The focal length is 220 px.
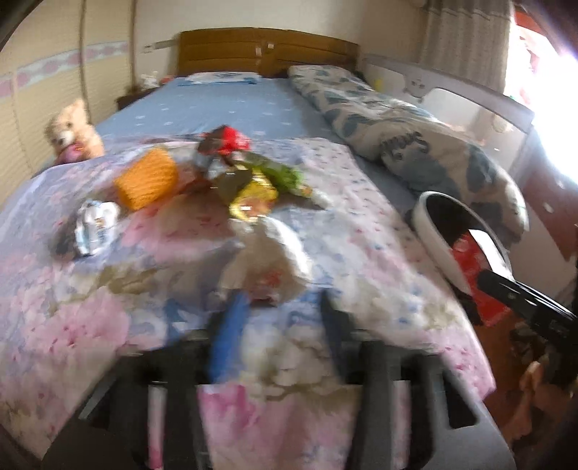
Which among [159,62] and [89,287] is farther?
[159,62]

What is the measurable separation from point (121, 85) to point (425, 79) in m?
2.62

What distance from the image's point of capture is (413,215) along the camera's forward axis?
0.28 m

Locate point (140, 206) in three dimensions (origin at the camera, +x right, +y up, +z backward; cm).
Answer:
(-16.3, 3.7, -22.5)

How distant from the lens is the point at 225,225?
0.23m

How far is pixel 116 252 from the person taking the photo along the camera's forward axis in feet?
0.62

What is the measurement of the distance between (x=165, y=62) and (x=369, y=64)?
6.537 feet

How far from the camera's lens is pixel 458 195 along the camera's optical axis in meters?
0.38

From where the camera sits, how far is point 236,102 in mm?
934

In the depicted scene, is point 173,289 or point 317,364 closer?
point 317,364

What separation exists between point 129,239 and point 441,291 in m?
0.34

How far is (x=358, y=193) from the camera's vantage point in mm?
303

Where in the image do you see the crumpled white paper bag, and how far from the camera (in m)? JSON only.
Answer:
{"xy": [267, 260], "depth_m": 0.152}

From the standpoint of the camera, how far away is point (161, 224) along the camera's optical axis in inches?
8.79

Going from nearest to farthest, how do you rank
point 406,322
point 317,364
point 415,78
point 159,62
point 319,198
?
1. point 317,364
2. point 406,322
3. point 319,198
4. point 415,78
5. point 159,62

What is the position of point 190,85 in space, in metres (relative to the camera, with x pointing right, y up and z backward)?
(-0.685, 1.178, -1.339)

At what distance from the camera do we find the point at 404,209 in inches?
16.15

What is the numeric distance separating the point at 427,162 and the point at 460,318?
386 millimetres
